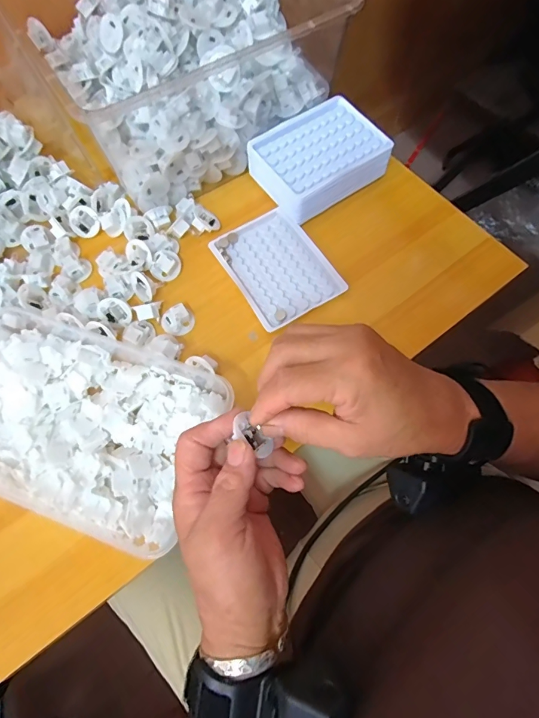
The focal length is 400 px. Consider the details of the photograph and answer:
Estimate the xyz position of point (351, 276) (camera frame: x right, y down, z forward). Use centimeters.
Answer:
(8.5, -8.5, 41.5)

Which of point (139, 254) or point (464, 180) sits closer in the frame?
point (139, 254)

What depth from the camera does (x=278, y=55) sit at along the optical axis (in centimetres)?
43.7

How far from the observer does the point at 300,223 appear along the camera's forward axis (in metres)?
0.44

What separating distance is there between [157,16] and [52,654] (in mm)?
953

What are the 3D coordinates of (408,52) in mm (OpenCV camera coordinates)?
(322, -711, 934)

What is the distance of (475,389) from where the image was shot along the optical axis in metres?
0.27

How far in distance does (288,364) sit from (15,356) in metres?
0.27

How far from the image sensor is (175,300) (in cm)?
42.1

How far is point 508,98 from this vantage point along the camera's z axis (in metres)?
1.07

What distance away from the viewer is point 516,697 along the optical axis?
6.77 inches

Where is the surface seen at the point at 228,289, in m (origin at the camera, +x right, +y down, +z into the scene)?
(-0.042, -0.072, 0.414)

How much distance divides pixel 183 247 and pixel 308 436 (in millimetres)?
287

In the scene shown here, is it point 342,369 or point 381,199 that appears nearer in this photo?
point 342,369

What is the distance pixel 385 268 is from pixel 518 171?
0.38 m

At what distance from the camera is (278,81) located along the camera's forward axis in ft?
1.46

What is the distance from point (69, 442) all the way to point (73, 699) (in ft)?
2.11

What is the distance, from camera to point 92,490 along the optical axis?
31.5cm

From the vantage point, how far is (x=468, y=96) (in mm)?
1139

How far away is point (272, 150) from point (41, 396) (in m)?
0.34

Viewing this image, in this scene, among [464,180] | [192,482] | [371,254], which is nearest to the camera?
[192,482]

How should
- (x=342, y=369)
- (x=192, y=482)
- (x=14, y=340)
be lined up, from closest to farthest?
1. (x=342, y=369)
2. (x=192, y=482)
3. (x=14, y=340)

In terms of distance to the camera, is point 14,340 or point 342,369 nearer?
point 342,369
